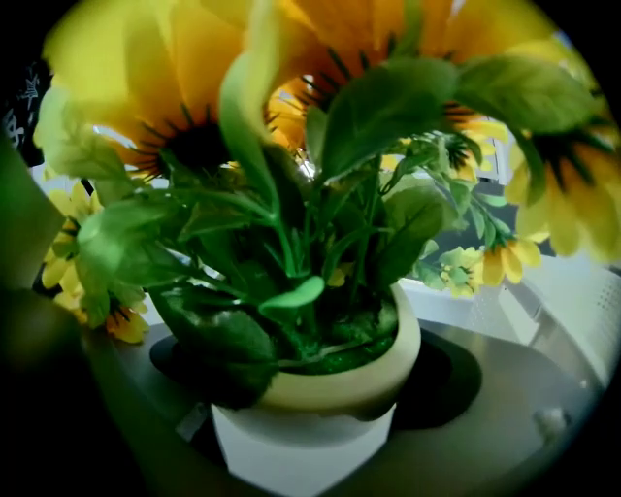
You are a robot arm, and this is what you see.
How far from the camera would you say the spot at pixel (x=443, y=244) is, in m?
0.241 m
What is the depth value of the spot at pixel (x=432, y=301), in m?
0.243 m
How do the spot at pixel (x=412, y=292) and the spot at pixel (x=428, y=318) compare, which is closer to the camera?
the spot at pixel (x=428, y=318)
What is the distance between the spot at pixel (x=428, y=318) and the spot at pixel (x=432, y=301), measured point to point, in m?
0.064 m
Length of the straight line joining the spot at pixel (x=412, y=292) and the spot at pixel (x=443, y=244), in m?
0.127 m
